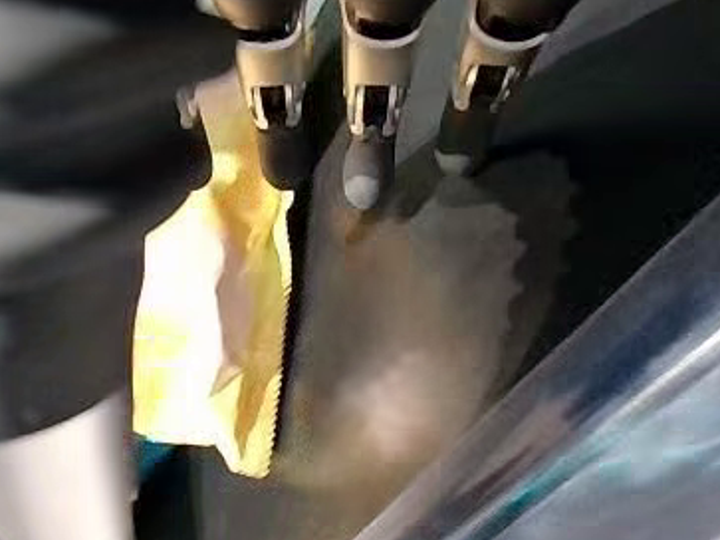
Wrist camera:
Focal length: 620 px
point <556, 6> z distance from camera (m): 0.10
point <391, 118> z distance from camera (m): 0.17
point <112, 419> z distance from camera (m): 0.08
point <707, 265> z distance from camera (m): 0.10
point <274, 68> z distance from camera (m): 0.14
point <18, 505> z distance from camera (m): 0.08
